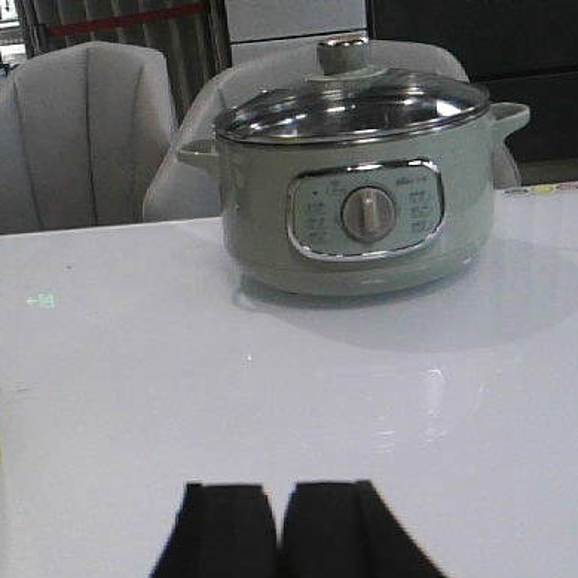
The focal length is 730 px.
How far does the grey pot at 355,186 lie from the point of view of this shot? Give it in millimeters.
542 millimeters
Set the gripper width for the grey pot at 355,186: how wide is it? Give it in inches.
10.0 inches
